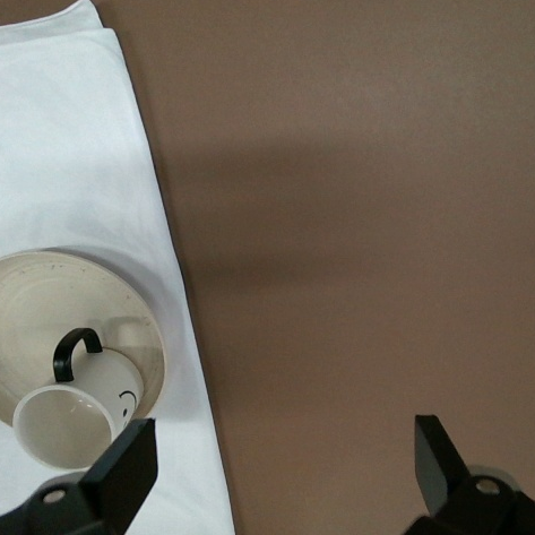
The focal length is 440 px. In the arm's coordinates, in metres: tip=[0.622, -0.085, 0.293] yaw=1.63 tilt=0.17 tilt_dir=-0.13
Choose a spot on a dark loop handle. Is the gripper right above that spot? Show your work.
Dark loop handle: pixel (61, 356)
Going straight down, the gripper lands at: (310, 241)
Offset right in the picture ≈ -0.230 m
Offset up in the picture ≈ -0.088 m
Picture right, in the arm's axes = (cos(yaw), sin(yaw)) = (cos(1.63), sin(1.63)) = (-0.059, 0.998)
Picture up, in the arm's axes = (-sin(yaw), cos(yaw)) = (-0.998, -0.059)
Move = offset right * picture right + offset up * picture up = -0.230 * (-0.059, 0.998) + (-0.088) * (-0.998, -0.059) = (0.101, -0.224) m
New position = tip + move = (0.622, -0.085) + (0.101, -0.224) = (0.723, -0.309) m
Length of the move = sqrt(0.101^2 + (-0.224)^2) = 0.246 m
Lined up (within 0.02 m)? 0.246 >= 0.02, so no
